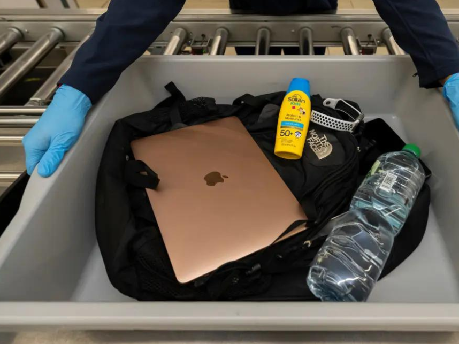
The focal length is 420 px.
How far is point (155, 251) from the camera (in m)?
0.549
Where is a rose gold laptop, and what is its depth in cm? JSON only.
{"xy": [214, 195], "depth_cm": 61.4}
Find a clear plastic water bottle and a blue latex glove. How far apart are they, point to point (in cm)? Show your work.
Clear plastic water bottle: pixel (367, 228), depth ≈ 60.4 cm
Blue latex glove: pixel (55, 130), depth ≈ 58.6 cm
Offset across the image ≈ 45.9 cm
Depth offset = 60.4 − 58.6 = 1.8 cm
Distance = √(offset across the image² + depth offset²) = √(45.9² + 1.8²) = 45.9 cm
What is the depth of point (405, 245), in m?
0.598
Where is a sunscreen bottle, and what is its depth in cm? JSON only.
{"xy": [293, 121], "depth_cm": 67.7}
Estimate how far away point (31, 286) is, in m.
0.498
